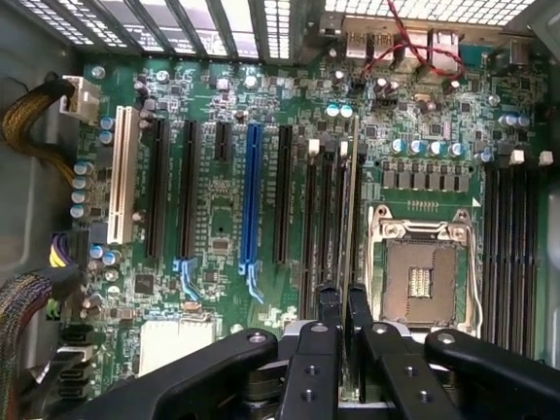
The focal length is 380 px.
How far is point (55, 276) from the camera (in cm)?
18.0
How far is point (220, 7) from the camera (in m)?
0.189
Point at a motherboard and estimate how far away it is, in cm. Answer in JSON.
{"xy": [238, 186], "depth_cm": 25.5}
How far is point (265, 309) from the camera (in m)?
0.253
